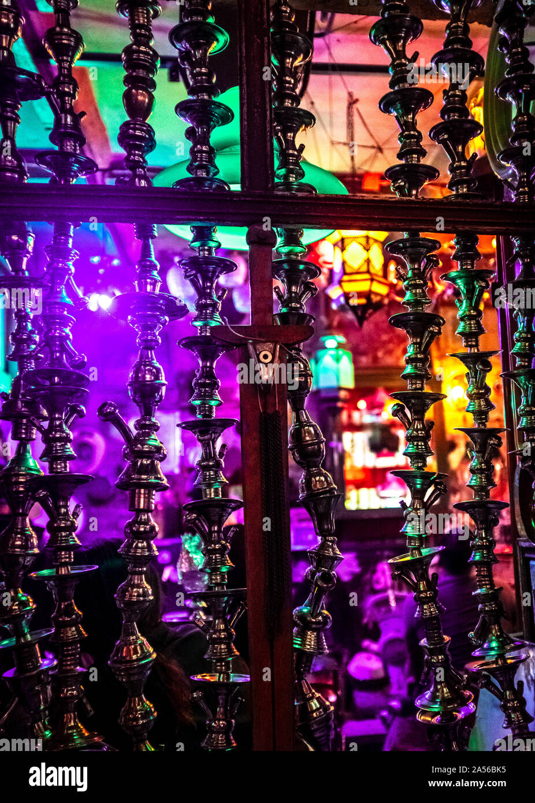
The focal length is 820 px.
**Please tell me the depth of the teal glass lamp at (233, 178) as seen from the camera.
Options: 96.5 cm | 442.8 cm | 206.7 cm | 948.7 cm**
206.7 cm

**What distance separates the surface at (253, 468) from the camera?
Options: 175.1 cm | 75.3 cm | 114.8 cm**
114.8 cm

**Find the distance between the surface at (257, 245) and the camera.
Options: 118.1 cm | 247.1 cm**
118.1 cm

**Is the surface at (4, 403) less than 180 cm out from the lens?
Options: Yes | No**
Yes

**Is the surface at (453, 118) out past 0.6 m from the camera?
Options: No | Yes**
Yes

